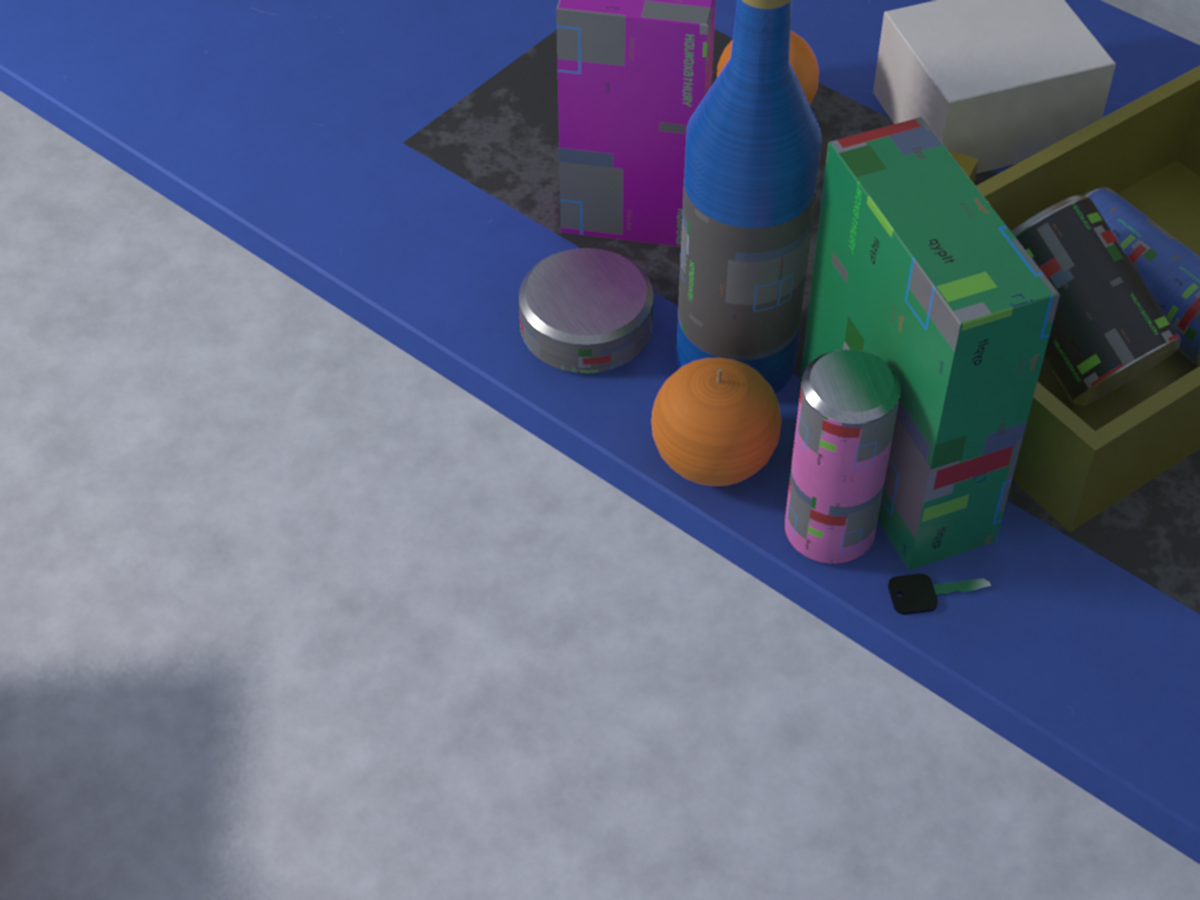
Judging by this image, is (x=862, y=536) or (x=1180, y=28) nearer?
(x=862, y=536)

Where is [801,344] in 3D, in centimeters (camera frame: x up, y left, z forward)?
(6.7, -12.9, 124.1)

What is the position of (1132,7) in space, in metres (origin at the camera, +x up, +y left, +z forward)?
(0.660, -0.795, 2.896)

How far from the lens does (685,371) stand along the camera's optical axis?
44.84 inches

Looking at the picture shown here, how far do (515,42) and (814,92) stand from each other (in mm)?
235

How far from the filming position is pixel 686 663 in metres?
2.170

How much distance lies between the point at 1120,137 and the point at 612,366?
374mm

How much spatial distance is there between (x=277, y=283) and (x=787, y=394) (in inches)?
57.28

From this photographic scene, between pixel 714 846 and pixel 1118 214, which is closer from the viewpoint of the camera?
pixel 1118 214

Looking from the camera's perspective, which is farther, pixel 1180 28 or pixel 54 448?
pixel 1180 28

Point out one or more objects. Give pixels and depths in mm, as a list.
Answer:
- box [934, 325]: 995 mm

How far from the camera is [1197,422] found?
1155 millimetres

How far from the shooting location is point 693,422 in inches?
44.03

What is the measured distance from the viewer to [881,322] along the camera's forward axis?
1.058 meters

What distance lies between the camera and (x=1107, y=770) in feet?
3.419

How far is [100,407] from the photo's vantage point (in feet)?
7.916

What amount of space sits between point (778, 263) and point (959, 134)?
0.842 feet

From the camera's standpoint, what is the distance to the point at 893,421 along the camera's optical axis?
1.048 meters
